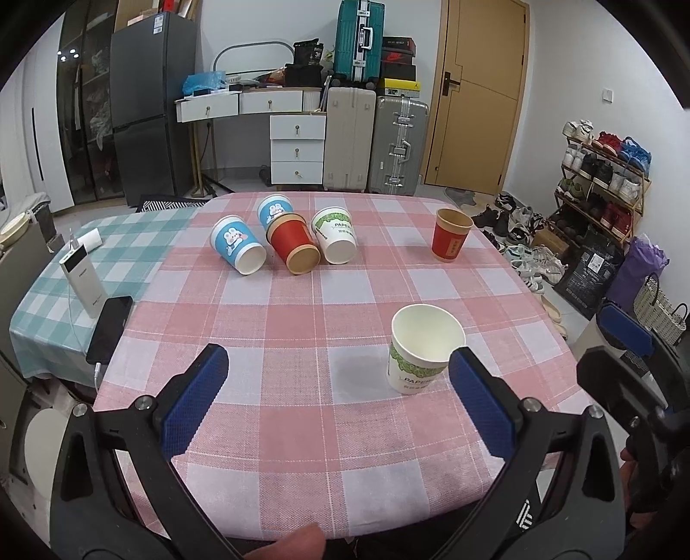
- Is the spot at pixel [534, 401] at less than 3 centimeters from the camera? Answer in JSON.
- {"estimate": false}
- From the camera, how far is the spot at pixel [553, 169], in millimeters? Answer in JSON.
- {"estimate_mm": 1712}
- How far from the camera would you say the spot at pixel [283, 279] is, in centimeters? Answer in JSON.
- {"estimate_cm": 41.0}
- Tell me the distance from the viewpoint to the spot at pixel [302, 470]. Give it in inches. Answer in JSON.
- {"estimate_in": 7.7}
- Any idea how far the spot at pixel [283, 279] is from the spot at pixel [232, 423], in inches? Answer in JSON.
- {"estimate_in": 9.3}
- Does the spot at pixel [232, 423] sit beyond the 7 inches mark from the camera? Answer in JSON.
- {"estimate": true}
